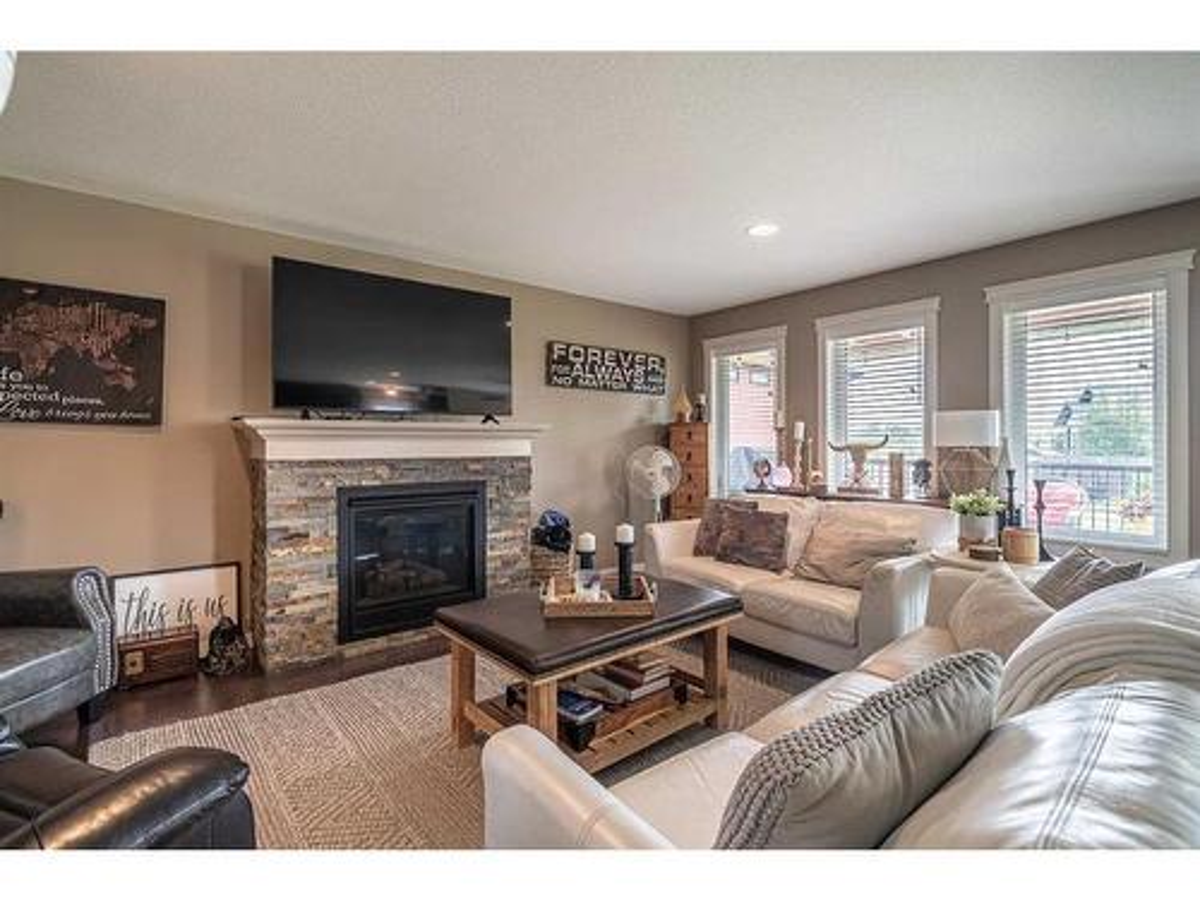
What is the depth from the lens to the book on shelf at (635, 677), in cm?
210.9
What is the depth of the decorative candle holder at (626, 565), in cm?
220.3
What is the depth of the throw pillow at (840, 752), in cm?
66.9
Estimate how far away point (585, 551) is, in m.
2.20
